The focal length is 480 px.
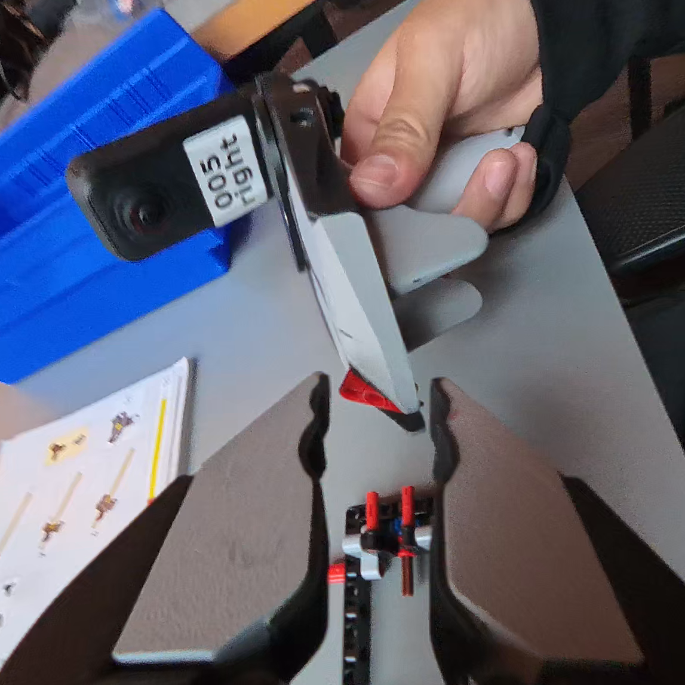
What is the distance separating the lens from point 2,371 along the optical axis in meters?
0.46

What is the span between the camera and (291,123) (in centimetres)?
17.0

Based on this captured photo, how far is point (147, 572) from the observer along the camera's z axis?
0.07 m

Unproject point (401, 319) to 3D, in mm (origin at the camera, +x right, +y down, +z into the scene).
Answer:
(23, -7, 185)

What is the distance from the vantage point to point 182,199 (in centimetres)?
23.5

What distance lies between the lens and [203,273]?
1.259ft

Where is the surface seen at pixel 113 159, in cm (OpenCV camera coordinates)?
(-8.8, -6.8, 21.5)

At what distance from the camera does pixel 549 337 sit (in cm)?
21.4

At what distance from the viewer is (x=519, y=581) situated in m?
0.07

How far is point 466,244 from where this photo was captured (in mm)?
164

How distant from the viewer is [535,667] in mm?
54

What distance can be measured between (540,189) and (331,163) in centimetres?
9.9

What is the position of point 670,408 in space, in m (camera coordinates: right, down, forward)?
(0.193, 0.039, 0.262)
